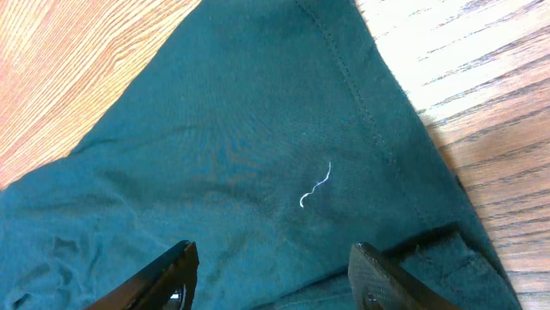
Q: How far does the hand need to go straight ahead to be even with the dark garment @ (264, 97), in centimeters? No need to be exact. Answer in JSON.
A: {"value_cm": 10}
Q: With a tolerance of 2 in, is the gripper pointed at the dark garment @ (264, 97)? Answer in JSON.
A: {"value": true}
